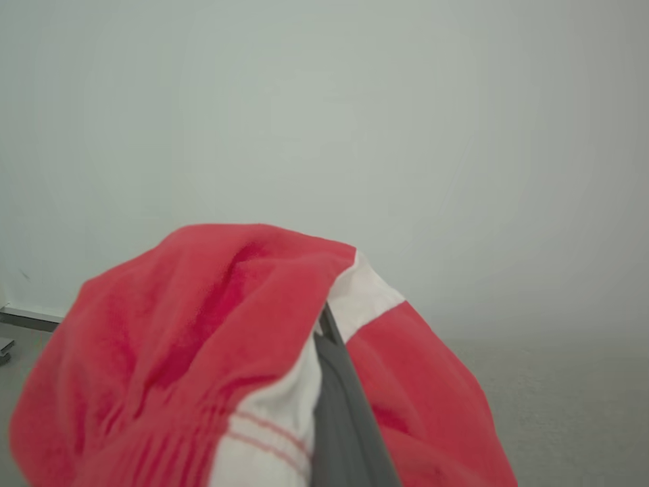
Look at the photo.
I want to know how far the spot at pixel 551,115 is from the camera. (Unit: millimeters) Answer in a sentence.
The camera is separated from the spot at pixel 551,115 by 508 mm.
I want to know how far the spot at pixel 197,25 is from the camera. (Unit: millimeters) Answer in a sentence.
Looking through the camera, the spot at pixel 197,25 is about 528 mm away.
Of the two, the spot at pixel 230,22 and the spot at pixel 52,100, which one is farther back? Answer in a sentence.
Given the spot at pixel 230,22 and the spot at pixel 52,100, the farther one from the lens is the spot at pixel 52,100.
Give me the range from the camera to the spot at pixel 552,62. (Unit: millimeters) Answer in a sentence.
In this image, the depth of the spot at pixel 552,62 is roughly 484 mm.
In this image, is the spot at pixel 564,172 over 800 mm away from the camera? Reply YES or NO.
NO
